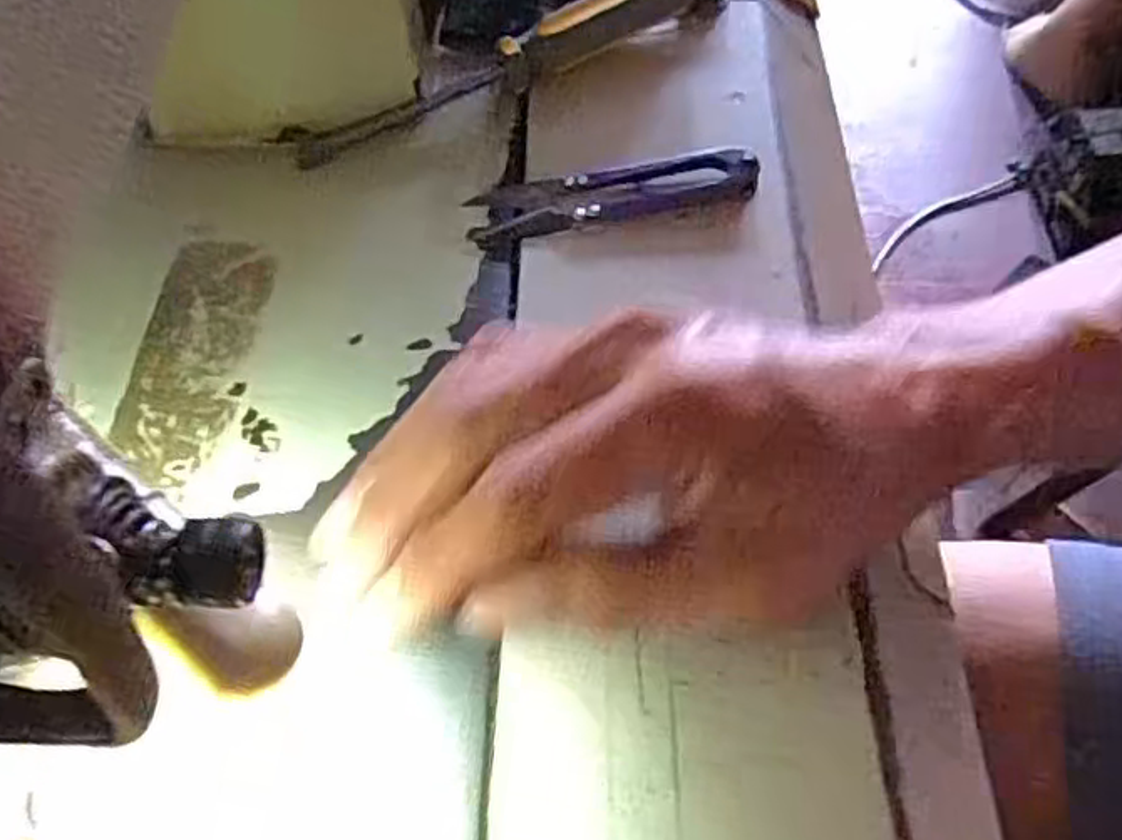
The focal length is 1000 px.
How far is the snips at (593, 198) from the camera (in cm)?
35.1
